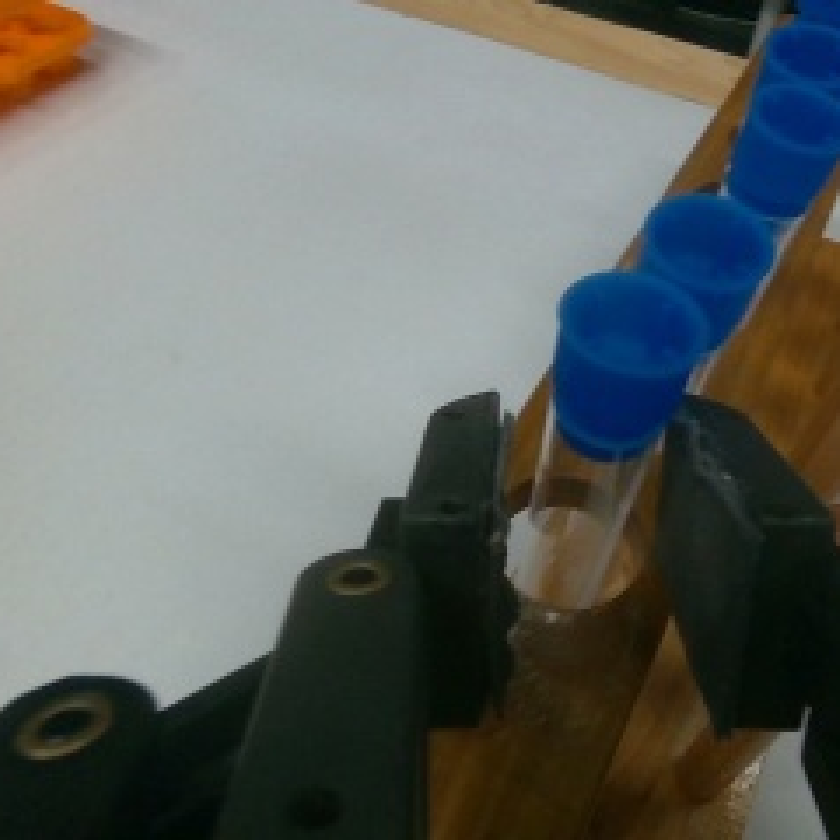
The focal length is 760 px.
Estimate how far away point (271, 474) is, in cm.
21.9
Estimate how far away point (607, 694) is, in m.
0.086
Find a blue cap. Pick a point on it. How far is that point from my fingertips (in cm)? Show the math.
Where the fingertips would meet: at (565, 463), depth ≈ 11.2 cm
Blue cap: at (635, 330), depth ≈ 7.5 cm
Ahead = object depth − fingertip depth = 7.5 − 11.2 = -3.7 cm
Right of the fingertips ≈ 0.4 cm
Down from the fingertips ≈ -1.5 cm
Distance = √(ahead² + right² + down²) = √((-3.7)² + 0.4² + (-1.5)²) = 4.0 cm
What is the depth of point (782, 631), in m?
0.074
